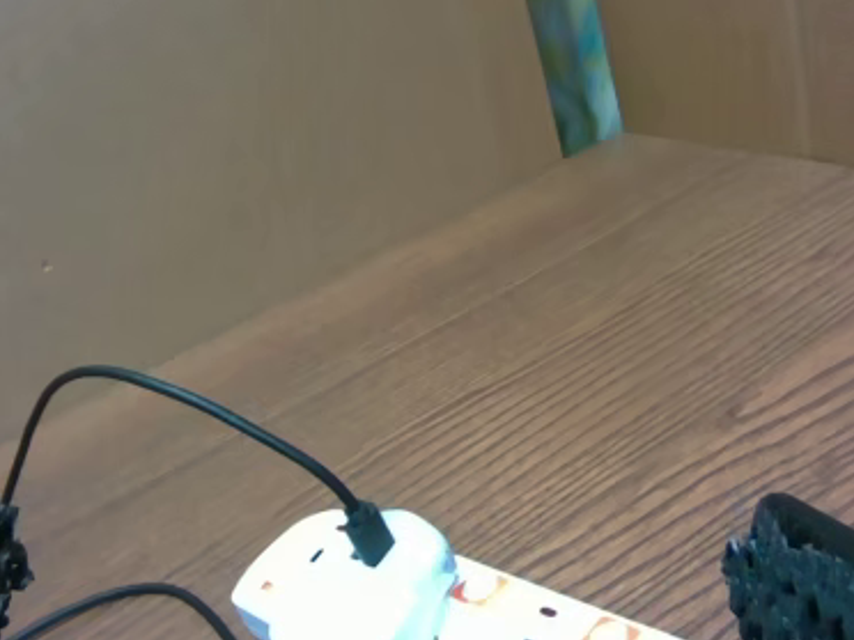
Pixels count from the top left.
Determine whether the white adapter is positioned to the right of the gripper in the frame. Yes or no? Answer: no
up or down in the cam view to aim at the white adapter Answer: down
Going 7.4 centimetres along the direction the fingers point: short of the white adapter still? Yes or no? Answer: yes
